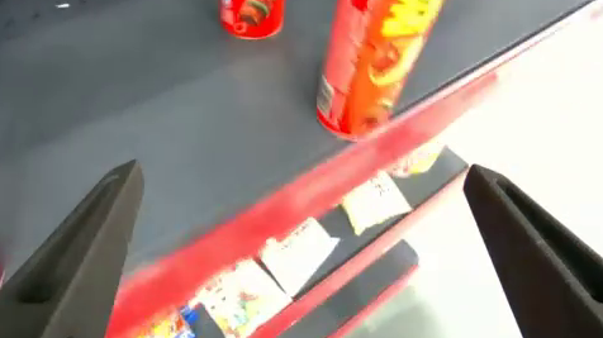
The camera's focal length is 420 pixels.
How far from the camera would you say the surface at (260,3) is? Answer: approx. 39.6 cm
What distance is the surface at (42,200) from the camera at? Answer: approx. 28.2 cm
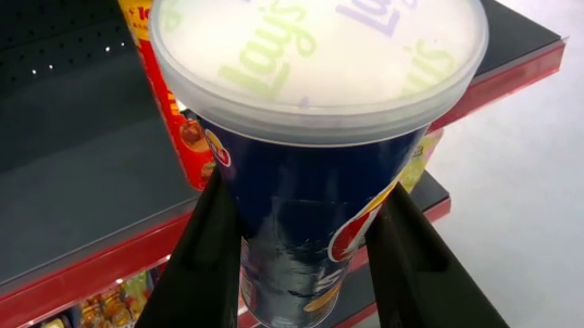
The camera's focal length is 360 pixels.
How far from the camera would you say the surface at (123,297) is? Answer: approx. 64.9 cm
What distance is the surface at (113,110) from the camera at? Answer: approx. 42.3 cm
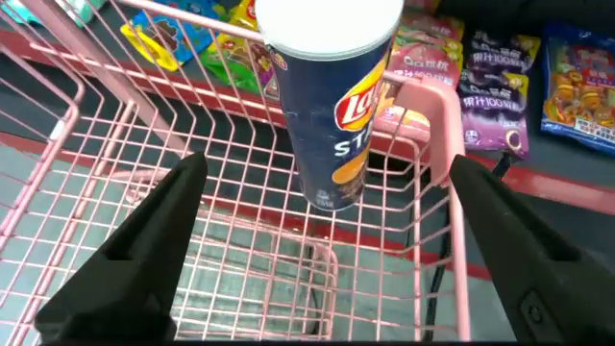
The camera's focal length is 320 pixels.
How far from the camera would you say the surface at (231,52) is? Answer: approx. 48.6 cm
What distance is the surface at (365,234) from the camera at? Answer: approx. 83.5 cm
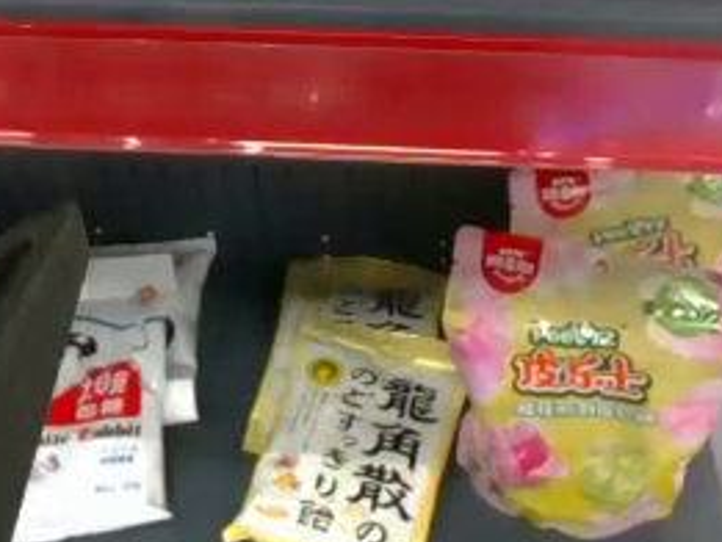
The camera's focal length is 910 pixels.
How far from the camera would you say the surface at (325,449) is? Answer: approx. 63.3 cm
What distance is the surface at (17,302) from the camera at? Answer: approx. 10.1 cm
